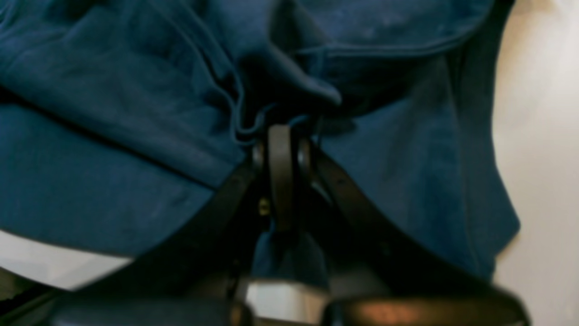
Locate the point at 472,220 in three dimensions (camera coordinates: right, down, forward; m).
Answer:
(0.084, 0.026, 0.113)

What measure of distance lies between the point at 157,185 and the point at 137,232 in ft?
0.077

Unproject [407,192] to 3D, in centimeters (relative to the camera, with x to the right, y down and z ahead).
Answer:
(5.5, 1.3, 11.5)

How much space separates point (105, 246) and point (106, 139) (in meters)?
0.051

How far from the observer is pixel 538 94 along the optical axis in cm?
12.0

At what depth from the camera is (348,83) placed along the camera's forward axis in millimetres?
113

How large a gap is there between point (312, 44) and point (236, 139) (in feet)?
0.178

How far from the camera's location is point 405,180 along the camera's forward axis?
0.116 meters

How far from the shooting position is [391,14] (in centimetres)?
11.4

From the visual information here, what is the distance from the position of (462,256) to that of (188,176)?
12.8cm

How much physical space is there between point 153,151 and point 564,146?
0.201 m

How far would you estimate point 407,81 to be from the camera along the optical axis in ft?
0.385

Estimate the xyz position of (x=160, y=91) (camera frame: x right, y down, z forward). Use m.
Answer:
(-0.065, -0.036, 0.124)

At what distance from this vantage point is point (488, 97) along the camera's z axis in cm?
11.9

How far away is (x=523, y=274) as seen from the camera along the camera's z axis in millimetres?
121

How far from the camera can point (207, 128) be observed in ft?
0.395

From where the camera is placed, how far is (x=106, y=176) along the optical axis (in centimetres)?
12.1

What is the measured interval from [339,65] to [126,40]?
10.7cm
